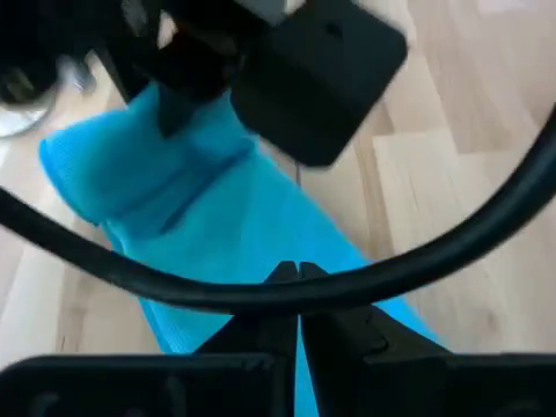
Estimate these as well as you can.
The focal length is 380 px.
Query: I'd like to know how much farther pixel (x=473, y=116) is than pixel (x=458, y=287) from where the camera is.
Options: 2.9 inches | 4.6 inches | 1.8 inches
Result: 1.8 inches
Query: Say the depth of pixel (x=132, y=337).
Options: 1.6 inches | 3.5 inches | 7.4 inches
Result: 7.4 inches
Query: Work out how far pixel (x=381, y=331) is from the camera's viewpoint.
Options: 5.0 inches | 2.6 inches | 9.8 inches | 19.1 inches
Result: 2.6 inches
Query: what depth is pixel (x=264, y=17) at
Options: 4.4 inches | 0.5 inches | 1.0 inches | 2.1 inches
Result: 4.4 inches
